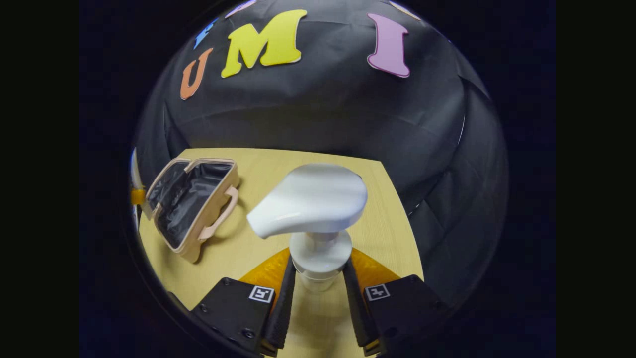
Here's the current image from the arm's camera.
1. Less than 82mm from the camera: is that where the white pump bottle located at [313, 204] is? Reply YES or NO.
YES.
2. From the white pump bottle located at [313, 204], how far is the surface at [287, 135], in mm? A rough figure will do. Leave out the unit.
541
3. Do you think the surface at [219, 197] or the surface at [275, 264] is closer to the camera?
surface at [275, 264]
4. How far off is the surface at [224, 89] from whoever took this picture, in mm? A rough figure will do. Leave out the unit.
426
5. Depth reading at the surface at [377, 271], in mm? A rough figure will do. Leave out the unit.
87
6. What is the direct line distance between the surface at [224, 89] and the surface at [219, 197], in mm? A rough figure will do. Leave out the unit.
488
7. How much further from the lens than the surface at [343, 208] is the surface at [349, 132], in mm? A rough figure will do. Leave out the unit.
460
